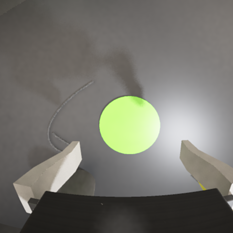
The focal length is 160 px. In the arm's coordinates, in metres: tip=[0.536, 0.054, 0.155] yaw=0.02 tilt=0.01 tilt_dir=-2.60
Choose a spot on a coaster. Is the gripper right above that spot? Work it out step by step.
Coaster: at (129, 124)
Going straight down, the gripper lands at: (130, 124)
Gap right in the image ~ -0.001 m
Gap up in the image ~ 0.000 m
Image right, in the arm's axes = (cos(yaw), sin(yaw)) = (cos(0.02), sin(0.02)) = (1.000, 0.020)
Image up, in the arm's axes = (-sin(yaw), cos(yaw)) = (-0.020, 1.000)
Move = gap right * image right + gap up * image up = -0.001 * (1.000, 0.020) + 0.000 * (-0.020, 1.000) = (-0.001, 0.000) m
Target = tip + move = (0.536, 0.054) + (-0.001, 0.000) = (0.535, 0.054) m
Length of the move = sqrt((-0.001)**2 + 0.000**2) = 0.001 m
Lined up (within 0.02 m)? 0.001 < 0.02, so yes
